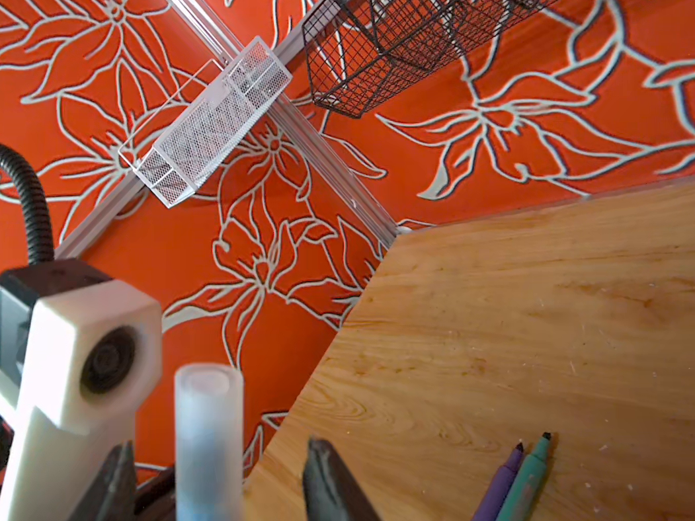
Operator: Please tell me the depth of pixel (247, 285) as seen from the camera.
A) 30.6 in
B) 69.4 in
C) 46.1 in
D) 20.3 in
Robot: A
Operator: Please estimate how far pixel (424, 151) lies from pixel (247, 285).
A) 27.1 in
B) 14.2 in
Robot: B
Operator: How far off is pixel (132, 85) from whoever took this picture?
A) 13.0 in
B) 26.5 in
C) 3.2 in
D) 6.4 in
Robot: B
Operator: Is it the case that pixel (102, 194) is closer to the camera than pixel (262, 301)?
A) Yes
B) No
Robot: A
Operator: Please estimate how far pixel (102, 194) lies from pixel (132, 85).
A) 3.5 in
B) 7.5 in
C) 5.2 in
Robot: B
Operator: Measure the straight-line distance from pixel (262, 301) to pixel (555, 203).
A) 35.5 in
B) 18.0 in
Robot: B
